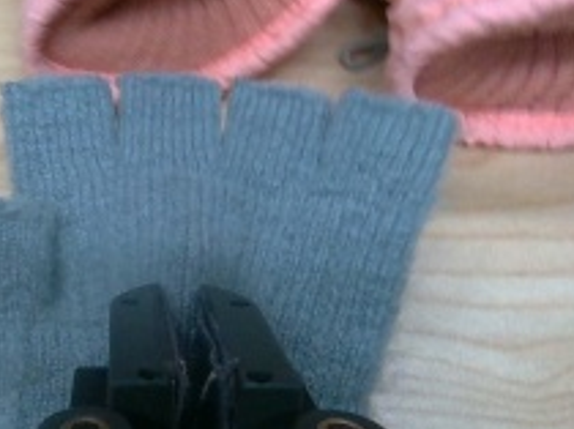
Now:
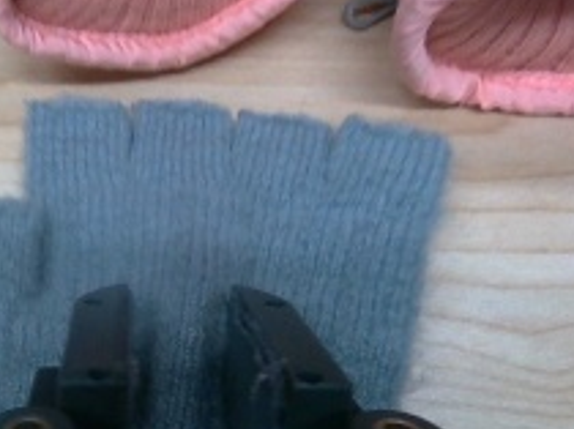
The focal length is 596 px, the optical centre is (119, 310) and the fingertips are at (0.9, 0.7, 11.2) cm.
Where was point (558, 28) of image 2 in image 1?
[533, 74]
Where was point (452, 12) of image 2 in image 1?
[436, 60]
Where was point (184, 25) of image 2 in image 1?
[195, 67]
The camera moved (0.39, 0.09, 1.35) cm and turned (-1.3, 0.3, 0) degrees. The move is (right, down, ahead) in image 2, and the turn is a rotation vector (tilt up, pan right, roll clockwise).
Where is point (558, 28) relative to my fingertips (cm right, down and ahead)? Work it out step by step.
Same point in image 1: (533, 74)
Lens distortion: small
Corrected for the turn = (533, 74) rotated by (1.3, -0.3, 0) degrees = (532, 59)
Disparity in y = 59 - 28 = 31 px
Pixels from centre = 59 - 310 = -251 px
Depth = (focal length * move down - pixels from centre * move ahead) / disparity = (596 * 0.09 - (-251) * 1.35) / 31 = (53.64 - (-338.85)) / 31 = 392.49 / 31 = 12.7 cm
Right of the camera ~ 9.5 cm
Down from the camera ~ -6.1 cm
Offset = (right, down, depth) - fingertips = (9.5, -6.1, 12.7) - (0.9, 0.7, 11.2) = (8.6, -6.8, 1.5) cm
Would closing now pinch that exact spot? no
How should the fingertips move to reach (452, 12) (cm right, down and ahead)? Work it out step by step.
Same point in image 1: (436, 60)
Lens distortion: small
Corrected for the turn = (436, 60) rotated by (1.3, -0.3, 0) degrees = (435, 45)
Disparity in y = 45 - 12 = 33 px
Pixels from centre = 45 - 310 = -265 px
Depth = (focal length * move down - pixels from centre * move ahead) / disparity = (596 * 0.09 - (-265) * 1.35) / 33 = (53.64 - (-357.75)) / 33 = 411.39 / 33 = 12.5 cm
Right of the camera = (x - centre x) * depth / focal length = (452 - 119) * 12.5 / 596 = 7.0 cm
Down from the camera = (y - centre y) * depth / focal length = (12 - 310) * 12.5 / 596 = -6.2 cm
Offset = (right, down, depth) - fingertips = (7.0, -6.2, 12.5) - (0.9, 0.7, 11.2) = (6.1, -6.9, 1.3) cm
Would closing now pinch that exact spot? no
